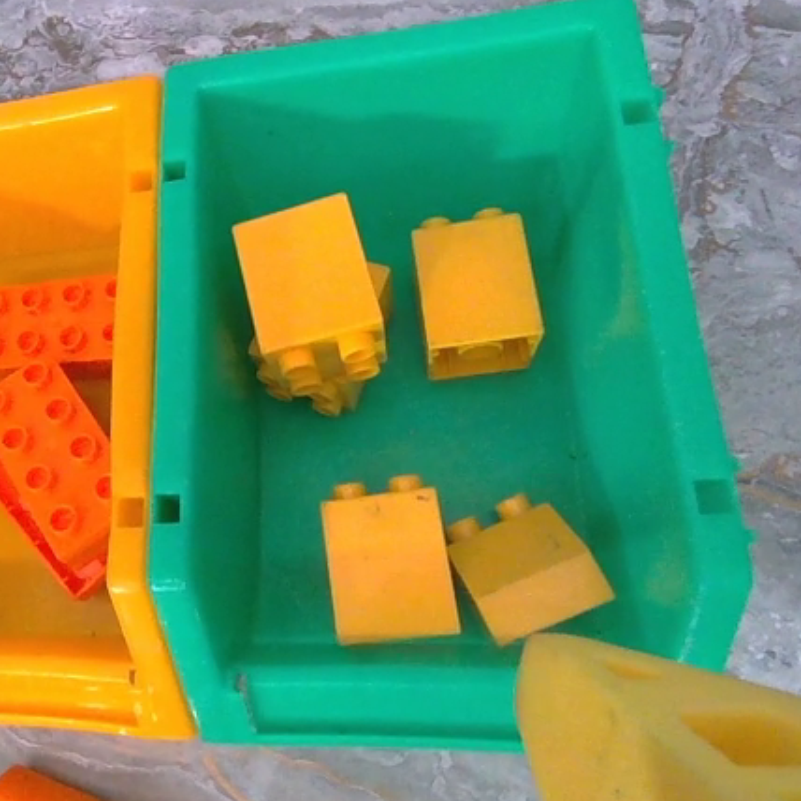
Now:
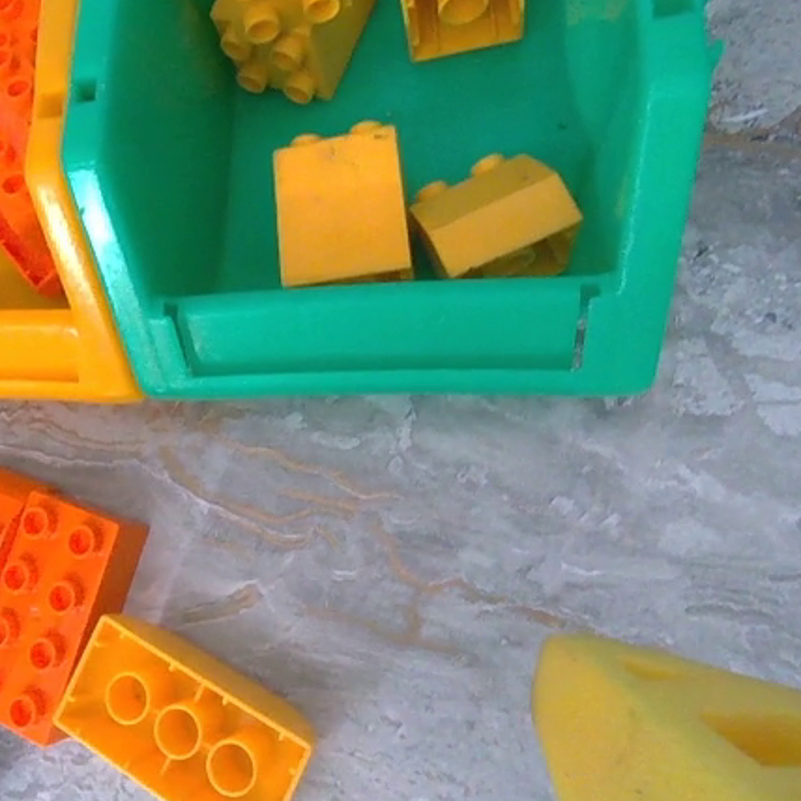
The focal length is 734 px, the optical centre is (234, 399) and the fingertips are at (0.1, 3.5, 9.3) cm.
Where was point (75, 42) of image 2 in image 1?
[154, 451]
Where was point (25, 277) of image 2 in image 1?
[60, 582]
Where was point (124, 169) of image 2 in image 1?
[201, 568]
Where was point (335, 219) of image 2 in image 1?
[385, 581]
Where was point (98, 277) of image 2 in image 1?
[173, 666]
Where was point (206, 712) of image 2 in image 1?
out of view
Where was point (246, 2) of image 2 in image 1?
[297, 378]
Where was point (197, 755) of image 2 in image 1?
out of view
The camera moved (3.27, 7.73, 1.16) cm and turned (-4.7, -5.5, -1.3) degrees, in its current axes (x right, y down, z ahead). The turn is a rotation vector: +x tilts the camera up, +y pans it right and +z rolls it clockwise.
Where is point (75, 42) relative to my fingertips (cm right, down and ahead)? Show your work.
In image 1: (154, 451)
Lens distortion: small
Without the rotation = (154, 451) rotated by (4.7, 5.5, 1.3) degrees = (224, 390)
Disparity in y = 390 - 42 = 348 px
Pixels from centre = 390 - 399 = -9 px
Depth = (focal length * move down - pixels from centre * move ahead) / disparity = (734 * 7.73 - (-9) * 1.16) / 348 = (5673.82 - (-10.44)) / 348 = 5684.26 / 348 = 16.3 cm
Right of the camera = (x - centre x) * depth / focal length = (75 - 234) * 16.3 / 734 = -3.5 cm
Down from the camera = (y - centre y) * depth / focal length = (42 - 399) * 16.3 / 734 = -7.9 cm
Offset = (right, down, depth) - fingertips = (-3.5, -7.9, 16.3) - (0.1, 3.5, 9.3) = (-3.6, -11.4, 7.0) cm
Would the fingertips close on that exact spot? no
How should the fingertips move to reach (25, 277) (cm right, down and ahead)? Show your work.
In image 1: (60, 582)
Lens distortion: small
Without the rotation = (60, 582) rotated by (4.7, 5.5, 1.3) degrees = (132, 513)
Disparity in y = 513 - 277 = 236 px
Pixels from centre = 513 - 399 = 114 px
Depth = (focal length * move down - pixels from centre * move ahead) / disparity = (734 * 7.73 - 114 * 1.16) / 236 = (5673.82 - 132.24) / 236 = 5541.58 / 236 = 23.5 cm
Right of the camera = (x - centre x) * depth / focal length = (25 - 234) * 23.5 / 734 = -6.7 cm
Down from the camera = (y - centre y) * depth / focal length = (277 - 399) * 23.5 / 734 = -3.9 cm
Offset = (right, down, depth) - fingertips = (-6.7, -3.9, 23.5) - (0.1, 3.5, 9.3) = (-6.8, -7.4, 14.2) cm
Would the fingertips close on that exact spot? no
